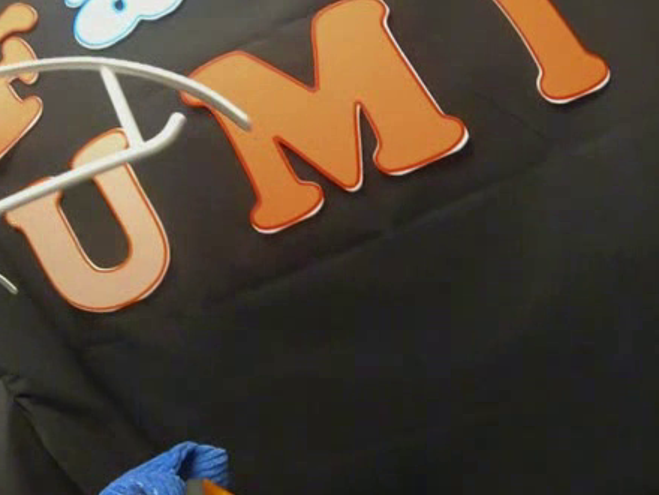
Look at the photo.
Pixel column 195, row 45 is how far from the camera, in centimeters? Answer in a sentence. Looking through the camera, pixel column 195, row 45 is about 72.6 cm away.
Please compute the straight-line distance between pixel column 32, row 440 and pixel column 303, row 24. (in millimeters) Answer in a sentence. Measured in 3D, the distance from pixel column 32, row 440 to pixel column 303, row 24 is 1011 mm.
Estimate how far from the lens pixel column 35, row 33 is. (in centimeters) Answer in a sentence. From the lens, pixel column 35, row 33 is about 73.9 cm away.
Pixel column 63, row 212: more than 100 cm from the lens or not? Nope.
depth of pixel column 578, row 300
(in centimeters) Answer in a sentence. From where the picture was taken, pixel column 578, row 300 is about 74.0 cm away.
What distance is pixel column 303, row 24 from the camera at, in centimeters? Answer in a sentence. The estimated depth of pixel column 303, row 24 from the camera is 71.3 cm.
